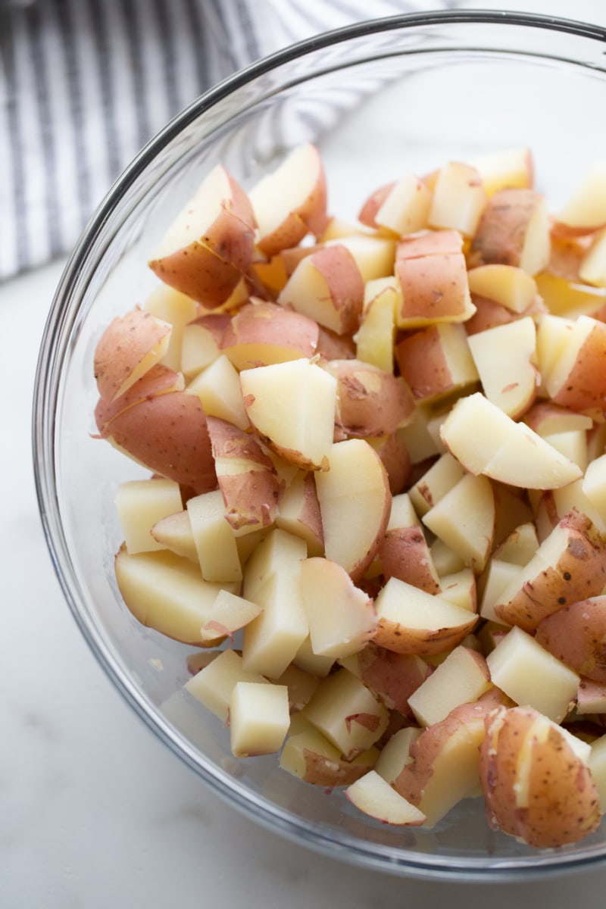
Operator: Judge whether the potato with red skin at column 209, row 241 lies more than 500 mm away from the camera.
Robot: no
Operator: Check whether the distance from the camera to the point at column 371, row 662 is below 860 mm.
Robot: yes
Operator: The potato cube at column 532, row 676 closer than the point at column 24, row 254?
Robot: yes
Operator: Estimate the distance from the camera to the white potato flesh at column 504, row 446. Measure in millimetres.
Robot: 356
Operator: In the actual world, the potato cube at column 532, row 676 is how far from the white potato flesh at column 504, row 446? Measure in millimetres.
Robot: 64
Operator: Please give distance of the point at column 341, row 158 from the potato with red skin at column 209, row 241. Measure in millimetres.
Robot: 105
